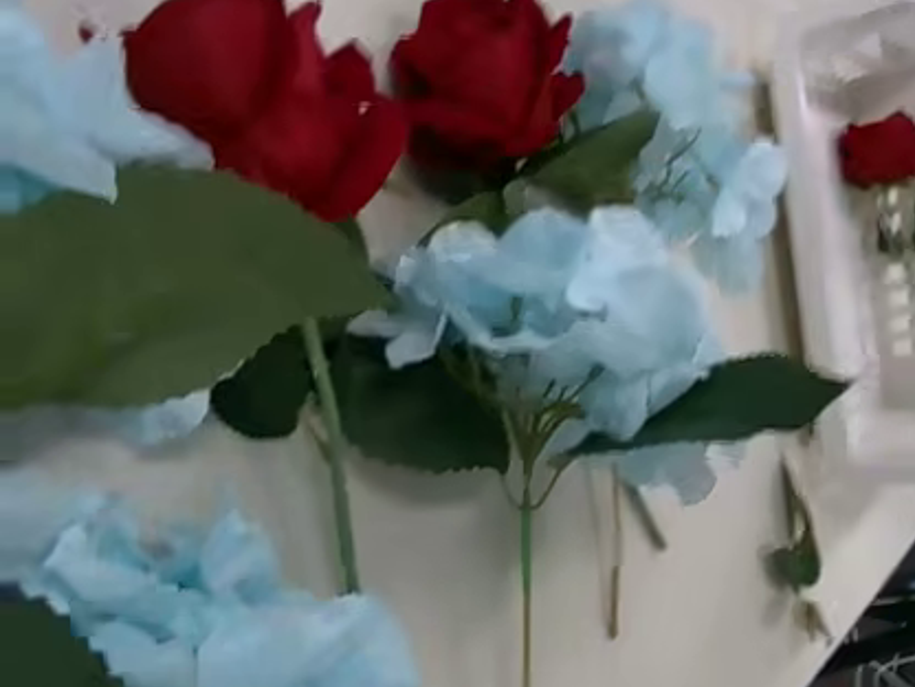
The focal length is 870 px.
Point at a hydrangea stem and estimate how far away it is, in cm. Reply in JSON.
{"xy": [313, 340], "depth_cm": 28.0}
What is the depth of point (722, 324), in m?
0.60
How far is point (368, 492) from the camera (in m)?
0.34
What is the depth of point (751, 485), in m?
0.63
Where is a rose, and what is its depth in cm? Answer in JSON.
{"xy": [891, 148], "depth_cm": 76.2}
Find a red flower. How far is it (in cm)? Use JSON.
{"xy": [262, 91], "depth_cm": 22.0}
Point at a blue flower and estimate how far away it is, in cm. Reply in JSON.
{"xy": [192, 624], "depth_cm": 18.7}
